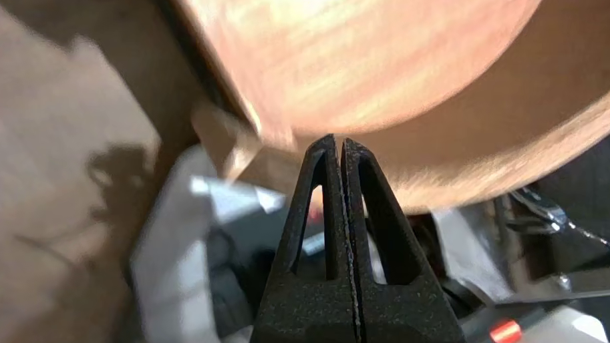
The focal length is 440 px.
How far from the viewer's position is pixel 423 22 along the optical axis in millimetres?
278

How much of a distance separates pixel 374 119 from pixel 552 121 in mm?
102

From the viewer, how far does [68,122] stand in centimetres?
67.7

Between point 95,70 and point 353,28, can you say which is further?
point 95,70

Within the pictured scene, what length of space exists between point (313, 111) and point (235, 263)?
0.383m

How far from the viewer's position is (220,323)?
0.607 metres

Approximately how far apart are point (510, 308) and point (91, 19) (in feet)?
2.200

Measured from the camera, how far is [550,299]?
0.334 m

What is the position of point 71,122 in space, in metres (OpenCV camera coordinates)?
(-0.368, -0.077, 0.679)

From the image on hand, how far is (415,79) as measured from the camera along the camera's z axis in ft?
0.935

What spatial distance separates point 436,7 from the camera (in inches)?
10.94

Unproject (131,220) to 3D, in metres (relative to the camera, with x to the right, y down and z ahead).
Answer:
(-0.299, 0.085, 0.752)

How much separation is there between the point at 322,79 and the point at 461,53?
98mm

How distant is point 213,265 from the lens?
552mm

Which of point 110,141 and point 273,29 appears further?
point 110,141

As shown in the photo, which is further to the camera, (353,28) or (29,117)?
(29,117)

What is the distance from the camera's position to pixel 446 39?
0.284 meters

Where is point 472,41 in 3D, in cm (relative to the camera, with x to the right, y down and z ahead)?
(11.2, -8.7, 28.9)

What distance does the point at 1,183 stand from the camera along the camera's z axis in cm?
67.1

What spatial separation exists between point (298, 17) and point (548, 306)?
27.8 centimetres

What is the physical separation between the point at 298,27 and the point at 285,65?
0.023 m
